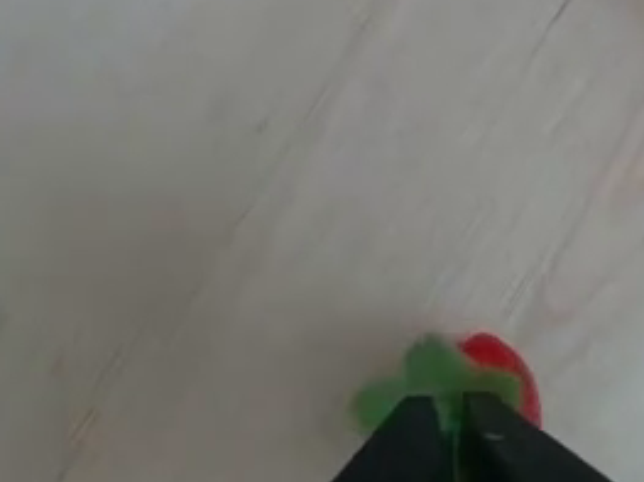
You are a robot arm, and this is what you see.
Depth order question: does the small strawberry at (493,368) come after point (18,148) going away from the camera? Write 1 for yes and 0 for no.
1
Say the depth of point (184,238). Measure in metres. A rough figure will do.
0.12 m.
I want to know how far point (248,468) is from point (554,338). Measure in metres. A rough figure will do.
0.06 m.
